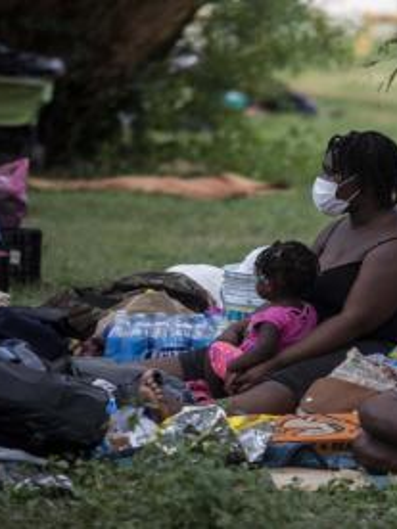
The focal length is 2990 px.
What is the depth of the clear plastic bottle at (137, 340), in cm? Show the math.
Edge pixels: (138, 313), (138, 361)
Real size ≈ 18.7 cm
Size in the image = 361 - 313 = 48 px
Depth = focal length · real size / size in the image = 2990 · 18.7 / 48 = 1164.9 cm
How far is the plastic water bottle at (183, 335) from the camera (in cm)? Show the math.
Edge pixels: (183, 315), (182, 351)
Real size ≈ 14.4 cm
Size in the image = √((183 - 182)² + (351 - 315)²) = 36 px
Depth = focal length · real size / size in the image = 2990 · 14.4 / 36 = 1196.0 cm
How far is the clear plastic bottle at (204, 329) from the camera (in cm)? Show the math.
Edge pixels: (207, 314), (204, 347)
Real size ≈ 13.2 cm
Size in the image = √((207 - 204)² + (347 - 314)²) = 33 px
Depth = focal length · real size / size in the image = 2990 · 13.2 / 33 = 1196.0 cm
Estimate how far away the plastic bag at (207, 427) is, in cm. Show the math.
Edge pixels: (161, 424), (270, 438)
Real size ≈ 35.4 cm
Size in the image = √((270 - 161)² + (438 - 424)²) = 110 px
Depth = focal length · real size / size in the image = 2990 · 35.4 / 110 = 962.2 cm
